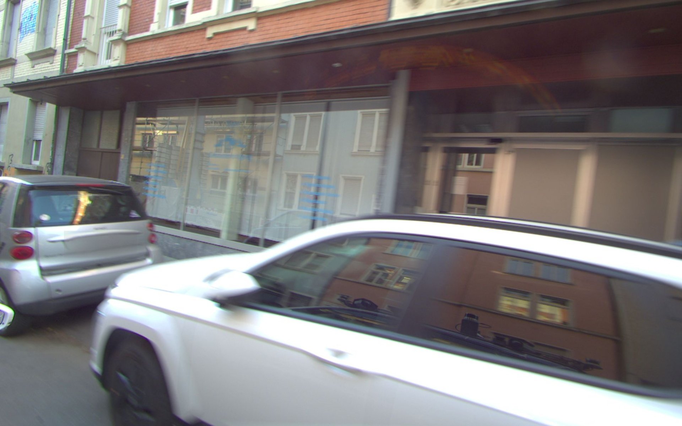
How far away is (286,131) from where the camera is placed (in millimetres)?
6865

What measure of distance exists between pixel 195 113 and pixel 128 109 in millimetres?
2406

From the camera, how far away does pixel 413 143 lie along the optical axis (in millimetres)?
5116

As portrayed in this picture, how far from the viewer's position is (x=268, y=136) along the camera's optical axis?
7052 millimetres

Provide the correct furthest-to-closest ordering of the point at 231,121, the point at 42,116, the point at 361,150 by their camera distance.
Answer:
the point at 42,116, the point at 231,121, the point at 361,150

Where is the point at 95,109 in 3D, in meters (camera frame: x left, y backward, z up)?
(6.83, -9.68, 3.01)

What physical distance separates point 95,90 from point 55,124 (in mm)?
3801

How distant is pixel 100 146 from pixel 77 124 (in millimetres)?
1318

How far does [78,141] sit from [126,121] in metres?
3.10

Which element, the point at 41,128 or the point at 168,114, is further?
the point at 41,128

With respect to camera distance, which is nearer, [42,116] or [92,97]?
[92,97]

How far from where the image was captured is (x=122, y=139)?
28.2 ft

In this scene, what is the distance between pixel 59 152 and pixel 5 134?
4.23 m

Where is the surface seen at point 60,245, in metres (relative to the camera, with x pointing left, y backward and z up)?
(2.86, -3.55, -0.22)

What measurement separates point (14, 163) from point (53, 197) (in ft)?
37.9

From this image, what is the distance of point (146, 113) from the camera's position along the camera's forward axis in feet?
29.5

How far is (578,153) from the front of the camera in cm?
534

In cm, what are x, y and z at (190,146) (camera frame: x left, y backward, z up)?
(317, -734, 153)

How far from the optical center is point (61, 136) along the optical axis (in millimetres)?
10199

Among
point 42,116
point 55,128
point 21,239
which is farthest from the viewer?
point 42,116

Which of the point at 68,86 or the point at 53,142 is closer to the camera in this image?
the point at 68,86

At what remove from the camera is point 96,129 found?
10.0m

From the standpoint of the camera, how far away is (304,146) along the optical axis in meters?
6.62
